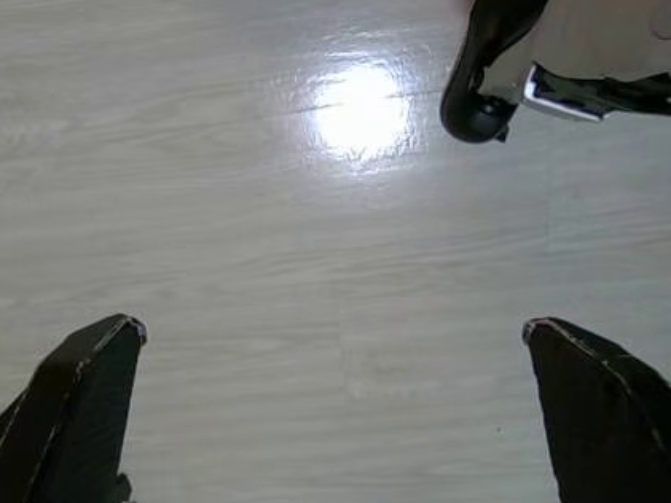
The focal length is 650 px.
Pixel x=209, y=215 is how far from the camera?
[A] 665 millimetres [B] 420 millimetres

[A] 665 millimetres

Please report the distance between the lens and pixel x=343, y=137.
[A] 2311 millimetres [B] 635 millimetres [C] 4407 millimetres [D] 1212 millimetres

[B] 635 millimetres

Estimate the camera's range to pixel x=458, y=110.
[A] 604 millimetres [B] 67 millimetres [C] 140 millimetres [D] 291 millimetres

[A] 604 millimetres

